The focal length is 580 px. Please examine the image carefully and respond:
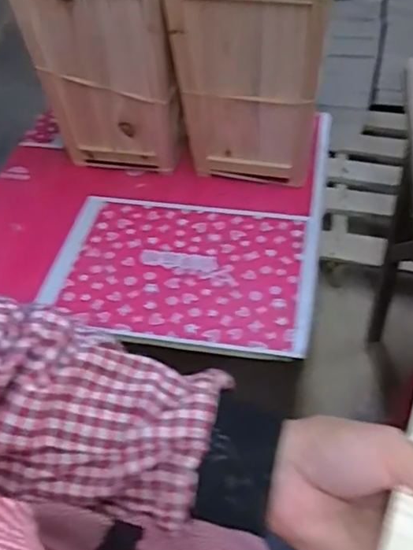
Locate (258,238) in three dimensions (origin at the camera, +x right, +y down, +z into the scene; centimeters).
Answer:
(8.9, -6.4, 98.1)

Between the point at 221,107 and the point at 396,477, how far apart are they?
0.752 m

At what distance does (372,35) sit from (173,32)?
79.3 cm

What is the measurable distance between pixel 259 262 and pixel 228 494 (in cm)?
63.7

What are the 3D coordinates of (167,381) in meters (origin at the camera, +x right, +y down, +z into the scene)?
(-0.023, 0.062, 0.353)

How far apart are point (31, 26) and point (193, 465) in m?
0.793

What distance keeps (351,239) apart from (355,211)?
102 millimetres

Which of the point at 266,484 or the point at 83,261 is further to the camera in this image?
the point at 83,261

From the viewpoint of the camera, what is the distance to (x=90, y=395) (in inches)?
13.26

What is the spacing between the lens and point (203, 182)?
3.514 ft

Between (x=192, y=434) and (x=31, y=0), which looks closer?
(x=192, y=434)

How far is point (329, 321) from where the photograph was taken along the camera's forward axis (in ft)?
4.475

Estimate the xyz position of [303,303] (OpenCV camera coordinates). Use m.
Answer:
(0.147, 0.042, 0.888)

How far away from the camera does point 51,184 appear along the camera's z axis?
112.0 cm

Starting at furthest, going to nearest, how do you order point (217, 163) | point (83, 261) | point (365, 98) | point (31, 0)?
point (365, 98) → point (217, 163) → point (83, 261) → point (31, 0)

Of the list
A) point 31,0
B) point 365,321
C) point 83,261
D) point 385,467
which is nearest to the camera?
point 385,467

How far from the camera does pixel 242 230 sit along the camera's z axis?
992 mm

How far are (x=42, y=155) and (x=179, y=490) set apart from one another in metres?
0.985

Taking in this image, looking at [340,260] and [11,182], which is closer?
[11,182]

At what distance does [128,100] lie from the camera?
975mm

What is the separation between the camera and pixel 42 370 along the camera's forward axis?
330 millimetres

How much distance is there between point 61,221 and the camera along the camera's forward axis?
1062mm

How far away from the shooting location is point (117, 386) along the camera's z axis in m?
0.345
